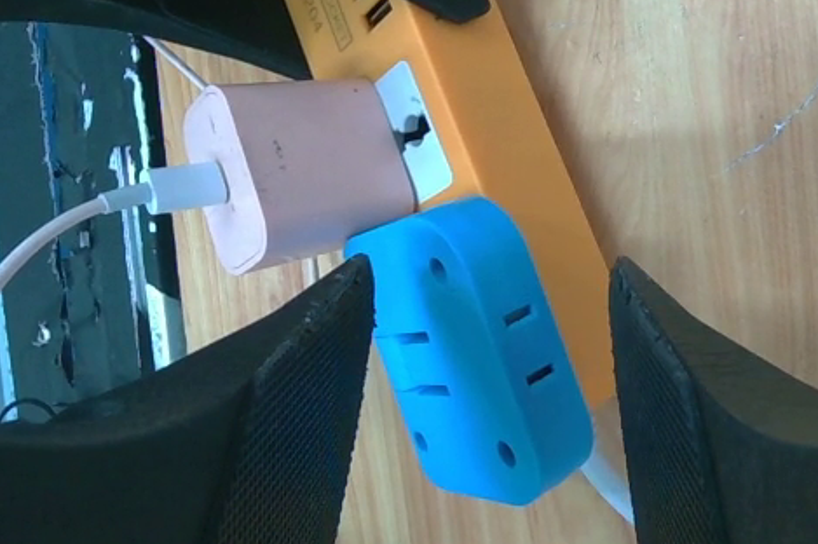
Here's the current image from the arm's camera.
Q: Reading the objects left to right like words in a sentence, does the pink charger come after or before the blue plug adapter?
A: before
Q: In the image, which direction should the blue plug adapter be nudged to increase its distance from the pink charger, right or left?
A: right
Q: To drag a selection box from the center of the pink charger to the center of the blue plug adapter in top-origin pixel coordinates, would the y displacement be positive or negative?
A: positive
